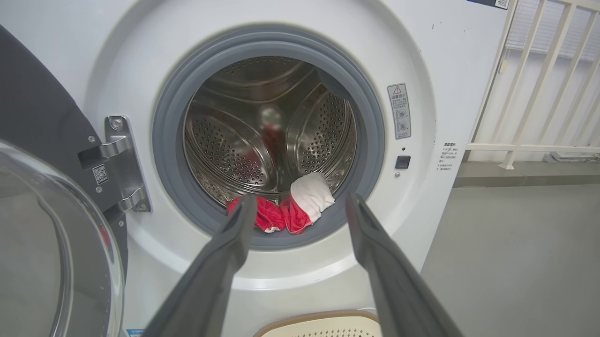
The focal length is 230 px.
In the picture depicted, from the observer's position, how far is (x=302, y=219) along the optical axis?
403mm

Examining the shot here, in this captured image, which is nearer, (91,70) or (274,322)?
(91,70)

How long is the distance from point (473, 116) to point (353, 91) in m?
0.19

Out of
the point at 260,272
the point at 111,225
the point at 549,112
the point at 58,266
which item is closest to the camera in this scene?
the point at 58,266

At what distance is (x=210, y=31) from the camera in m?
0.25

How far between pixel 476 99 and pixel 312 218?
0.31 metres

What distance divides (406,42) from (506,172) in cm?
156.7

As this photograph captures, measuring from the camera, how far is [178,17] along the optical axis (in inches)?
9.23

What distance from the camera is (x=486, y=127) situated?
1.39 meters

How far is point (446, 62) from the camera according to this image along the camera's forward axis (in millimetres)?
286

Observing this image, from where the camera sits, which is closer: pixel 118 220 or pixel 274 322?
pixel 118 220

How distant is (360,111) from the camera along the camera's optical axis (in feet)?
1.03

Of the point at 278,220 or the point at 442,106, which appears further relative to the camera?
the point at 278,220

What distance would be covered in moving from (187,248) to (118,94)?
0.791 feet

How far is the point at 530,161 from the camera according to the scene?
58.29 inches

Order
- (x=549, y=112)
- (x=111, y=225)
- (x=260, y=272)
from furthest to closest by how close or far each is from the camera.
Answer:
(x=549, y=112) → (x=260, y=272) → (x=111, y=225)

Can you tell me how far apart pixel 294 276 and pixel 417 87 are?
1.214ft

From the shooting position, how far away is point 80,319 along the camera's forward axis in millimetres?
199

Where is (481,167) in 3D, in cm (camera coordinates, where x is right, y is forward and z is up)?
(115.5, 141.8, -2.7)

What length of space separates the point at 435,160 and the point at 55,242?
0.45m

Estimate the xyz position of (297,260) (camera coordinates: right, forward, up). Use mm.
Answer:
(-5, 405, -175)

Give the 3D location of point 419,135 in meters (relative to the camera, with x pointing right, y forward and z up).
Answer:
(0.180, 0.341, 0.042)

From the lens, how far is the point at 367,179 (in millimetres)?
360
